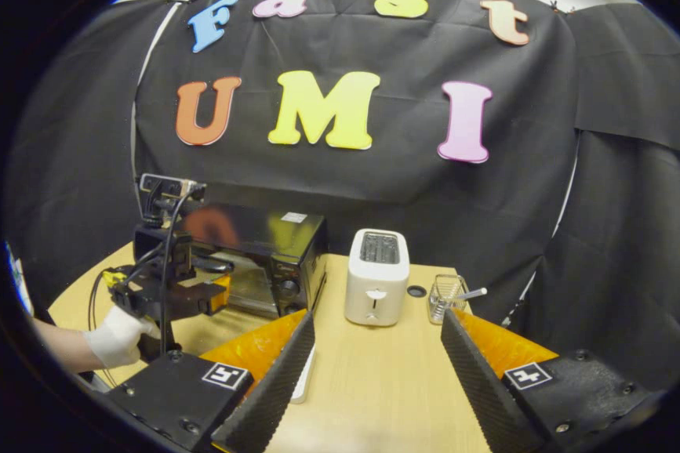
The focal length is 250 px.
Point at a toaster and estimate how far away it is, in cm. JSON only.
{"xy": [379, 251], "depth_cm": 53.9}
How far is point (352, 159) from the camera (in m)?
0.77
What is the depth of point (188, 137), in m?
0.75
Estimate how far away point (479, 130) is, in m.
0.69
